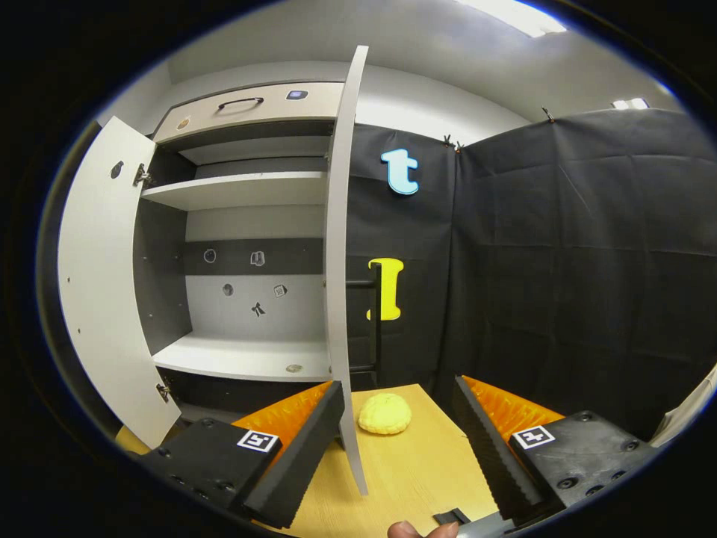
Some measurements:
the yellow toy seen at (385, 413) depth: 0.59 metres
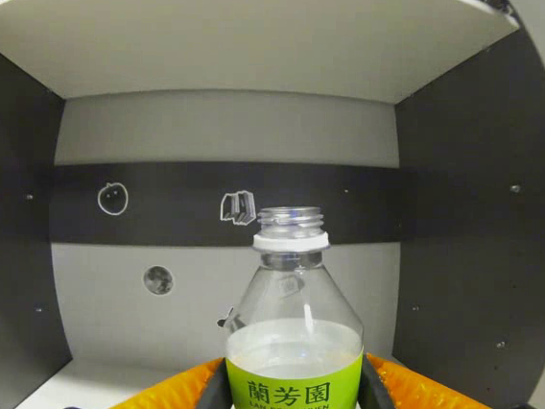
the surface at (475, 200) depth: 0.26 metres
